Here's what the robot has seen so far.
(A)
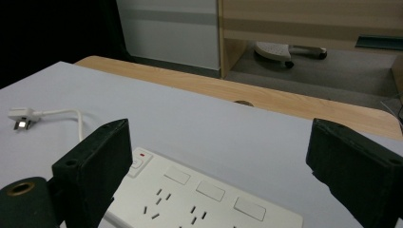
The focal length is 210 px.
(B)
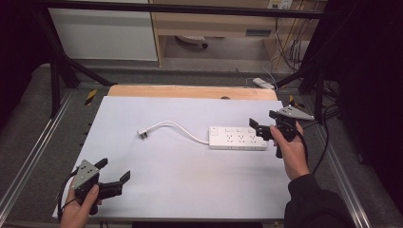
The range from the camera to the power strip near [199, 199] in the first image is 22 centimetres.
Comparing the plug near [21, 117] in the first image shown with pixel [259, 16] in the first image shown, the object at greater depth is pixel [259, 16] in the first image shown.
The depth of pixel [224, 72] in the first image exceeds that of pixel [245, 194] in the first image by 141 centimetres.
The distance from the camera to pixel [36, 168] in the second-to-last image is 30 centimetres.
